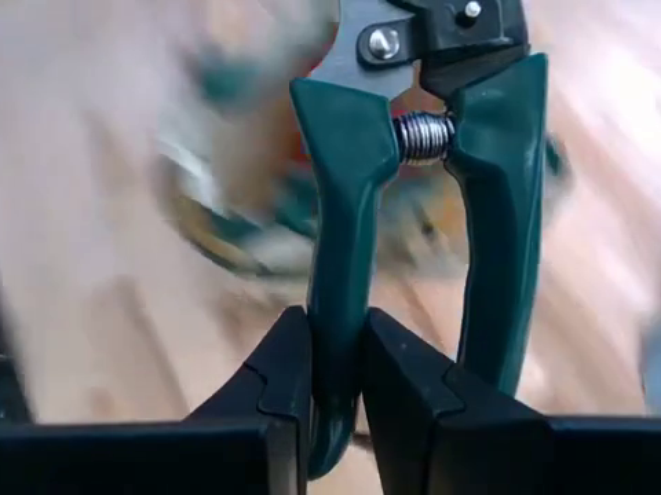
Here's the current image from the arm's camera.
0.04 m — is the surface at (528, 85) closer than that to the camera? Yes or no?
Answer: No
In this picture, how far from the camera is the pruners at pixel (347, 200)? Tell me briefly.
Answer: It's about 0.093 m away.
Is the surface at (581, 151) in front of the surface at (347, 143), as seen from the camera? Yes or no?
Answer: No
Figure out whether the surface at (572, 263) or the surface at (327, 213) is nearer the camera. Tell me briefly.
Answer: The surface at (327, 213) is nearer the lens.
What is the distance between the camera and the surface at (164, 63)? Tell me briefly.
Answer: It's 0.428 m away.
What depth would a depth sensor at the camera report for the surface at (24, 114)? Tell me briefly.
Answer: That's 0.396 m.
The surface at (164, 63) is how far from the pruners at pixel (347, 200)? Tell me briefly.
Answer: It's about 0.411 m.
